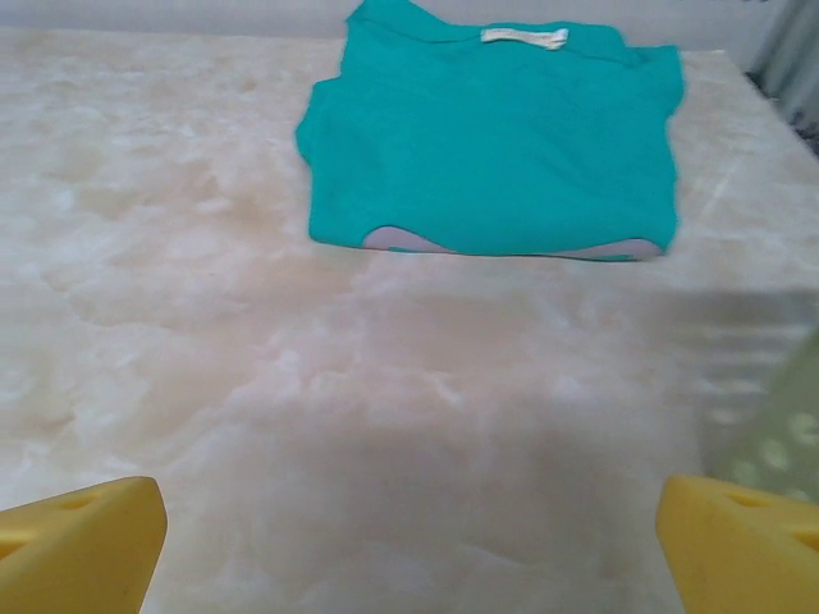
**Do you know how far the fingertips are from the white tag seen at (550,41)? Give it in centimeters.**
About 25.3 cm from the white tag seen at (550,41).

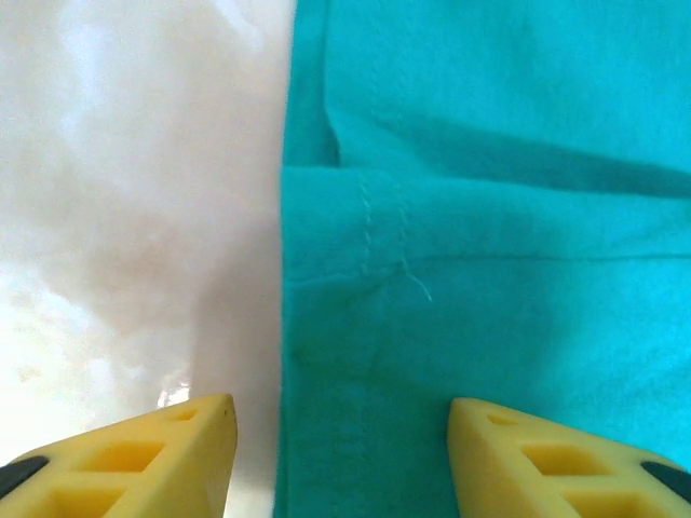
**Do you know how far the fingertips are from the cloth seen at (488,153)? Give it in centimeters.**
About 6.7 cm from the cloth seen at (488,153).

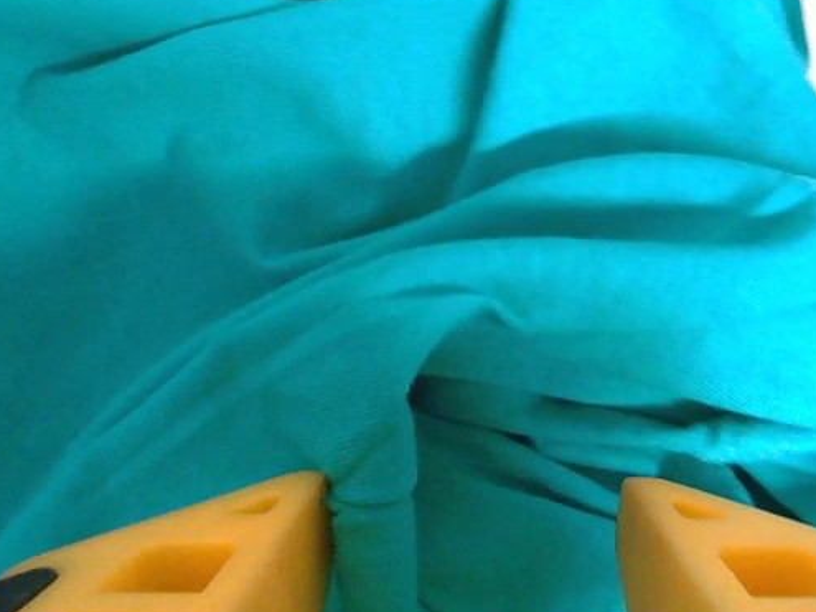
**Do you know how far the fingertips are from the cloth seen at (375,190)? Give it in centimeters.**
About 6.1 cm from the cloth seen at (375,190).

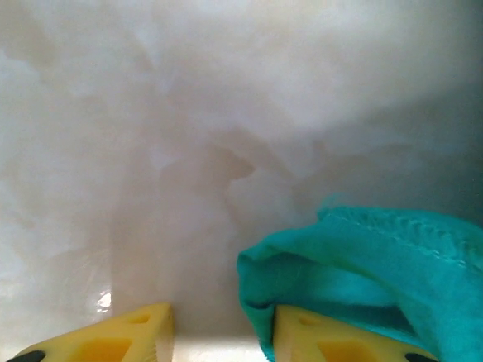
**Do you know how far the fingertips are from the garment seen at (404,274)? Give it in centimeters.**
About 4.9 cm from the garment seen at (404,274).

